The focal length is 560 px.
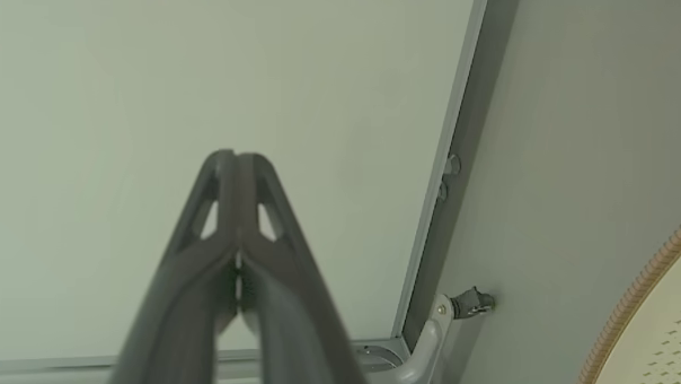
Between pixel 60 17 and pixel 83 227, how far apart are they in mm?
345

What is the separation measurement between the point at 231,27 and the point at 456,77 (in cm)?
34.4

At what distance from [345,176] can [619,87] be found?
389 millimetres

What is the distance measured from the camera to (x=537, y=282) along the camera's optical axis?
0.851 meters

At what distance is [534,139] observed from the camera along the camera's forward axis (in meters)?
0.828

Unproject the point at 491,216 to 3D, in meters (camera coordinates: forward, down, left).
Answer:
(0.948, 0.035, -0.229)

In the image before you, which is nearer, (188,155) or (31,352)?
(188,155)

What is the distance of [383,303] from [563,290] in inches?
14.49

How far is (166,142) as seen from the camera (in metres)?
0.789

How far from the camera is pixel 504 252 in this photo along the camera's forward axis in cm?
92.2

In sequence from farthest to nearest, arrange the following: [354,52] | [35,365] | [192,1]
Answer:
[35,365]
[354,52]
[192,1]

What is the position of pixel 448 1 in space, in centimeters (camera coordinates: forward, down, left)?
(78.4, -26.2, -14.7)

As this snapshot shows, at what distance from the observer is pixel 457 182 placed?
102.2cm

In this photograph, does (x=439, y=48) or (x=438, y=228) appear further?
(x=438, y=228)

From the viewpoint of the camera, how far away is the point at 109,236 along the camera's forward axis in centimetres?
85.7

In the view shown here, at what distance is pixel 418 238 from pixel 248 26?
49.6cm

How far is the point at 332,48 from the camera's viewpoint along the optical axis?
2.548ft

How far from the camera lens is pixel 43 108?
70.6 centimetres

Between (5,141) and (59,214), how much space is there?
146 millimetres

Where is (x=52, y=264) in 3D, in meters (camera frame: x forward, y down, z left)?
(0.857, 0.126, 0.469)

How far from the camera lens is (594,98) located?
28.13 inches

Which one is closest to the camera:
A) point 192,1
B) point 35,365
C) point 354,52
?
point 192,1

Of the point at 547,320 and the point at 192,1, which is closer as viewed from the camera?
the point at 192,1
